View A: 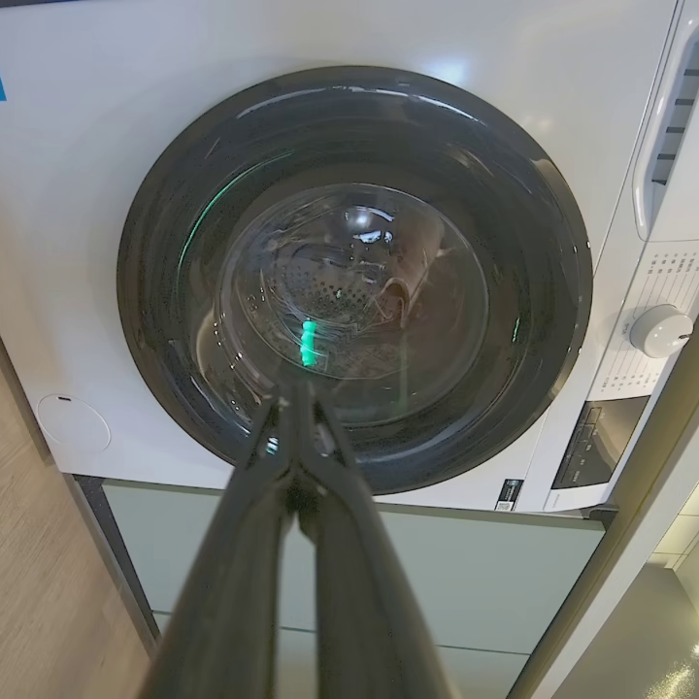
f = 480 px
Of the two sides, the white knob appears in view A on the right.
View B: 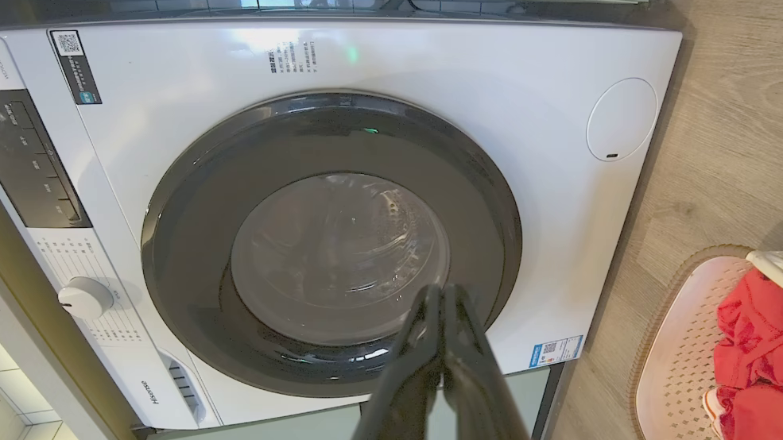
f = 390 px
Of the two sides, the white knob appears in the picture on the left.
